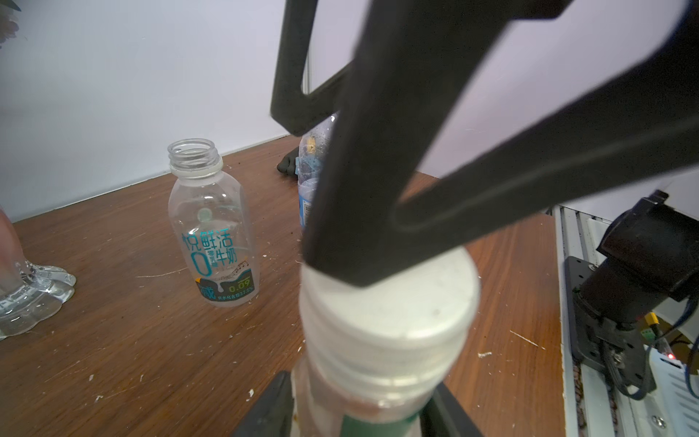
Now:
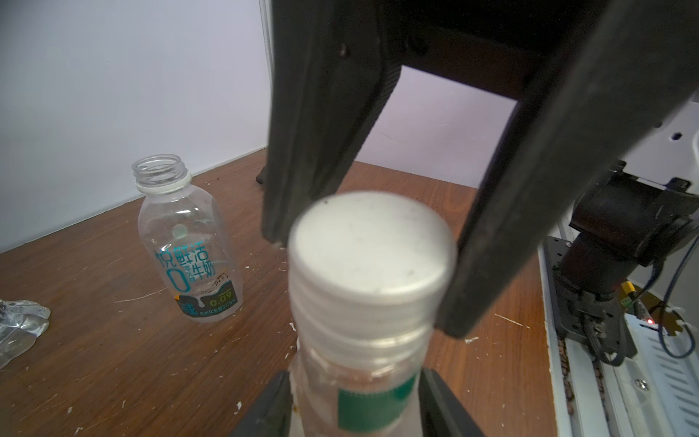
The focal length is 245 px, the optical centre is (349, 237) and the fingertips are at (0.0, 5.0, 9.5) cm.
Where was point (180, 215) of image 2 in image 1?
[207, 199]
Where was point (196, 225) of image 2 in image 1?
[223, 212]
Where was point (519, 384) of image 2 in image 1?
[531, 405]
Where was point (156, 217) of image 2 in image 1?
[186, 200]
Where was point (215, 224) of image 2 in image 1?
[241, 212]
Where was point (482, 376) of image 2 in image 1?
[493, 392]
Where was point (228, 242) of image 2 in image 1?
[250, 230]
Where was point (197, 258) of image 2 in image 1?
[222, 244]
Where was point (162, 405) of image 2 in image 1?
[177, 384]
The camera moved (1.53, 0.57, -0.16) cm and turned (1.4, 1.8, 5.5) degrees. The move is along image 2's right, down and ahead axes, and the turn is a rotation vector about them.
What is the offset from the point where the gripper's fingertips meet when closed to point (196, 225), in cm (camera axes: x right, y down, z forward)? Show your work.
Same point in image 1: (223, 212)
Lens distortion: small
Corrected for the turn = (223, 212) rotated by (-1.4, -1.8, -5.5) degrees = (212, 230)
Parallax in x = 212 − 196 = 16 px
Pixels from centre = 212 − 349 = -137 px
Depth = (focal length × move right − pixels from centre × move ahead) / parallax = (245 × 1.53 − (-137) × (-0.16)) / 16 = (374.85 − 21.92) / 16 = 352.93 / 16 = 22.1 cm
Right of the camera = (x − centre x) × depth / focal length = (196 − 349) × 22.1 / 245 = -13.8 cm
Down from the camera = (y − centre y) × depth / focal length = (225 − 237) × 22.1 / 245 = -1.1 cm
From the fingertips = (right, down, depth) − fingertips = (-13.8, -1.1, 22.1) − (0.0, 5.0, 9.5) = (-13.8, -6.1, 12.6) cm
Would the fingertips close on that exact spot? no
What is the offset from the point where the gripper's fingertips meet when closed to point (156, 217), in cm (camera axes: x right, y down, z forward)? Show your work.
Same point in image 1: (186, 200)
Lens distortion: small
Corrected for the turn = (186, 200) rotated by (-1.4, -1.8, -5.5) degrees = (173, 222)
Parallax in x = 173 − 156 = 17 px
Pixels from centre = 173 − 349 = -176 px
Depth = (focal length × move right − pixels from centre × move ahead) / parallax = (245 × 1.53 − (-176) × (-0.16)) / 17 = (374.85 − 28.16) / 17 = 346.69 / 17 = 20.4 cm
Right of the camera = (x − centre x) × depth / focal length = (156 − 349) × 20.4 / 245 = -16.1 cm
Down from the camera = (y − centre y) × depth / focal length = (217 − 237) × 20.4 / 245 = -1.7 cm
From the fingertips = (right, down, depth) − fingertips = (-16.1, -1.7, 20.4) − (0.0, 5.0, 9.5) = (-16.1, -6.7, 10.9) cm
Would the fingertips close on that exact spot? no
